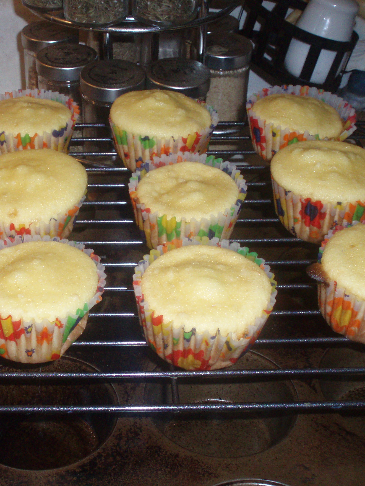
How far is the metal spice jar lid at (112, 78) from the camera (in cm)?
41.5
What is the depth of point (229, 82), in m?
0.461
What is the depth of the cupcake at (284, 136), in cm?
41.6
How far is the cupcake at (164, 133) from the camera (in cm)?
40.5
